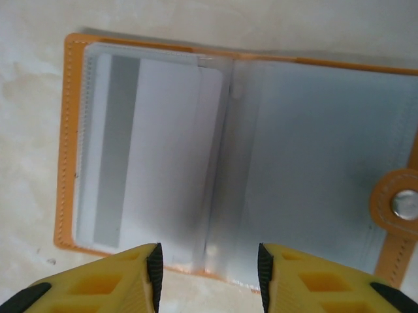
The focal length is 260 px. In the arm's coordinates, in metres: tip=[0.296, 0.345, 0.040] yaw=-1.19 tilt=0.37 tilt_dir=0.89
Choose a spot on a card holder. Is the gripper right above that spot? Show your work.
Card holder: pixel (235, 150)
Spot straight below the gripper: (218, 234)
Gap right in the image ≈ 0.007 m
Gap up in the image ≈ 0.037 m
Image right, in the arm's axes = (cos(yaw), sin(yaw)) = (cos(-1.19), sin(-1.19)) = (0.372, -0.928)
Image up, in the arm's axes = (-sin(yaw), cos(yaw)) = (0.928, 0.372)
Move = gap right * image right + gap up * image up = 0.007 * (0.372, -0.928) + 0.037 * (0.928, 0.372) = (0.037, 0.007) m
Target = tip + move = (0.296, 0.345) + (0.037, 0.007) = (0.333, 0.352) m
Length of the move = sqrt(0.037^2 + 0.007^2) = 0.038 m
Lined up (within 0.02 m)? 0.038 >= 0.02, so no
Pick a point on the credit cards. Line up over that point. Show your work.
Credit cards: pixel (147, 156)
Spot straight below the gripper: (218, 234)
Gap right in the image ≈ -0.031 m
Gap up in the image ≈ 0.034 m
Image right, in the arm's axes = (cos(yaw), sin(yaw)) = (cos(-1.19), sin(-1.19)) = (0.372, -0.928)
Image up, in the arm's axes = (-sin(yaw), cos(yaw)) = (0.928, 0.372)
Move = gap right * image right + gap up * image up = -0.031 * (0.372, -0.928) + 0.034 * (0.928, 0.372) = (0.020, 0.041) m
Target = tip + move = (0.296, 0.345) + (0.020, 0.041) = (0.316, 0.386) m
Length of the move = sqrt(0.020^2 + 0.041^2) = 0.046 m
Lined up before moving (within 0.02 m)? 0.046 >= 0.02, so no
